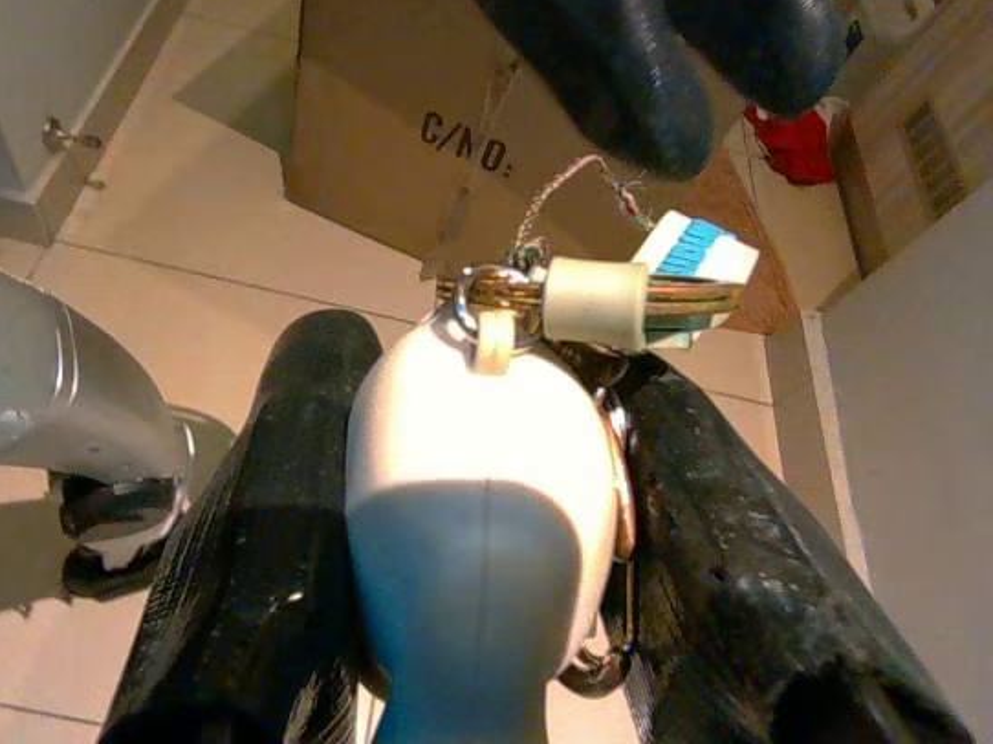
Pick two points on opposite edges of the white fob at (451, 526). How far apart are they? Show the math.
True size ≈ 2.4 cm
Edges: (349, 526), (614, 526)
Size in pixels = 614 − 349 = 265 px
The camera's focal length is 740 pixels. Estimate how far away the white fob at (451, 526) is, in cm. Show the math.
Depth = focal length × true size / size in pixels = 740 × 2.4 / 265 = 6.7 cm
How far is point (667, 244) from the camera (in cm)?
8.6
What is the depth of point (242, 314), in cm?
96.1
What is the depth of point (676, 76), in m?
0.096
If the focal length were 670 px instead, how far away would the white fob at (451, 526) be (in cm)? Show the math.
Depth = focal length × true size / size in pixels = 670 × 2.4 / 265 = 6.1 cm
